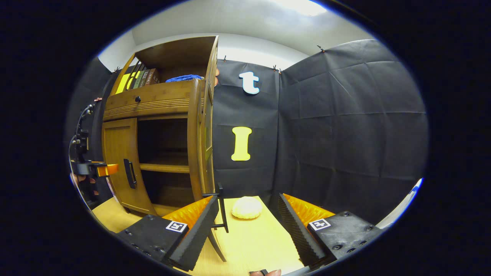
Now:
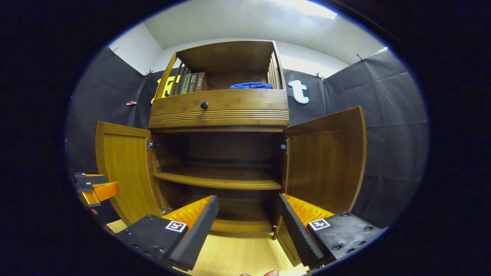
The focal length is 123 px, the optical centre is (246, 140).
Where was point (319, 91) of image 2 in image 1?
[273, 82]
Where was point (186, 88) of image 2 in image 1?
[138, 83]
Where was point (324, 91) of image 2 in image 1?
[279, 83]
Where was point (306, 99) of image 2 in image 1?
[256, 90]
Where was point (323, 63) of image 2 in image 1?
[285, 55]
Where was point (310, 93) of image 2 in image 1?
[263, 84]
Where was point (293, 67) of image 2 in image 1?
[252, 60]
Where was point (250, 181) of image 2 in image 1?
[177, 166]
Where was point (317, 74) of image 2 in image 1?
[274, 66]
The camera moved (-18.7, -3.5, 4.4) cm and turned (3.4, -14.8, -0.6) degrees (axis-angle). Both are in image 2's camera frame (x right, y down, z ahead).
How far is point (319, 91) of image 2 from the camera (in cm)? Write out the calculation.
Match in image 1: (273, 82)
Lens distortion: too large to triangulate
Depth by eye ≈ 103.2 cm
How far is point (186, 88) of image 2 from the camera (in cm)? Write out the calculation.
Match in image 1: (138, 83)
Lens distortion: too large to triangulate
Depth by eye ≈ 62.1 cm
